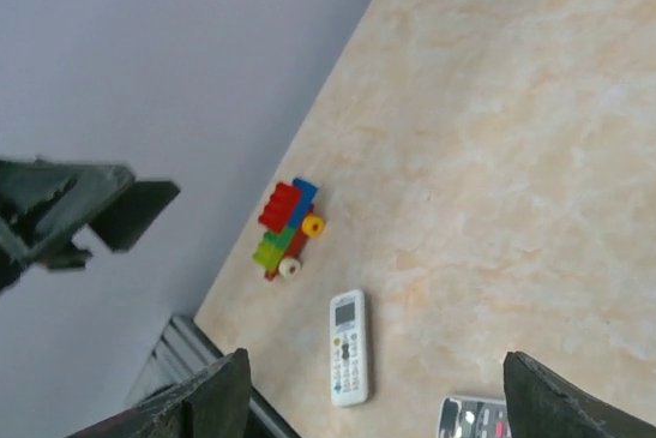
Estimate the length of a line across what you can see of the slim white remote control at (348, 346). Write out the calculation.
Actual size ~ 13.0 cm
Opposite edges: (348, 292), (350, 405)
Size in the image = sqrt((350 - 348)**2 + (405 - 292)**2) = 113 px
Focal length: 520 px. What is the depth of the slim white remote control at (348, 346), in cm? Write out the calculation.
Depth = focal length * actual size / size in the image = 520 * 13.0 / 113 = 59.8 cm
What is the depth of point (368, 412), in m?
0.567
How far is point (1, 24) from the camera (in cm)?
57.4
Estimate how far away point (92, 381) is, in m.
0.807
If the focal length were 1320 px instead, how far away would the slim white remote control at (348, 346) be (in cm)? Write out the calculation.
Depth = focal length * actual size / size in the image = 1320 * 13.0 / 113 = 151.9 cm
